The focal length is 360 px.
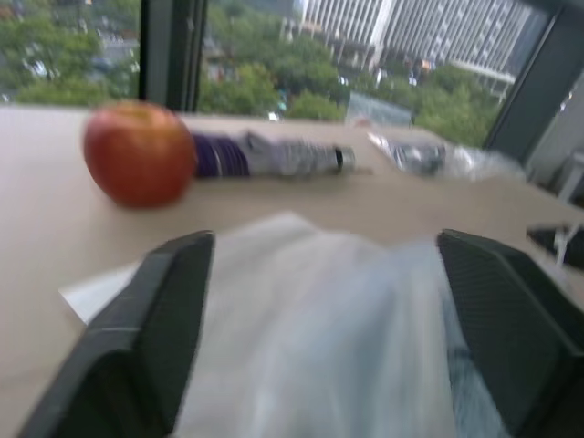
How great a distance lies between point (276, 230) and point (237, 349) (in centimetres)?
14.4

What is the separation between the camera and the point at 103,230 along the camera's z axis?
26.8 cm

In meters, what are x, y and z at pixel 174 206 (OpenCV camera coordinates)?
(-0.103, -0.012, 0.315)

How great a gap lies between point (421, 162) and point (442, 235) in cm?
47.0

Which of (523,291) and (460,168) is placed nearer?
(523,291)

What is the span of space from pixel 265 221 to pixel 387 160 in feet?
0.99

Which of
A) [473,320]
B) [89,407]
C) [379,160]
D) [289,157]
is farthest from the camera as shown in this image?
[379,160]

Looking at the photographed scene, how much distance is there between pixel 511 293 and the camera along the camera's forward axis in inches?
2.79

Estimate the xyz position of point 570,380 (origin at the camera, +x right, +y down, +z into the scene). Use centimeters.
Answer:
(4.8, 2.8, 6.2)

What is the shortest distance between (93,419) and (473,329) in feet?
0.26

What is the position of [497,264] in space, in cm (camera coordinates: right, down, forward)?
(4.4, 0.9, 7.6)

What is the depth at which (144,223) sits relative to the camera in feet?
0.94

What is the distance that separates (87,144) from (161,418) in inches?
9.57

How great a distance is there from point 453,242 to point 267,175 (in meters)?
0.33

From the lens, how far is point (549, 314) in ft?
0.20

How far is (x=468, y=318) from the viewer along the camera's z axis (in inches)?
3.43

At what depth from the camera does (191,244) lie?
87 mm

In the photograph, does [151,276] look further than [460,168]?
No

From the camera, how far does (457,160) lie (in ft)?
1.87

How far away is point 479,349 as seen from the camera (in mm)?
81

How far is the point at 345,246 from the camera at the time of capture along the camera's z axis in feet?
1.04

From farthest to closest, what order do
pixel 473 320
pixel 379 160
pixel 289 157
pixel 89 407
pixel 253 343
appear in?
pixel 379 160
pixel 289 157
pixel 253 343
pixel 473 320
pixel 89 407

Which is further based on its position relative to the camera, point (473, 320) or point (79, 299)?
point (79, 299)
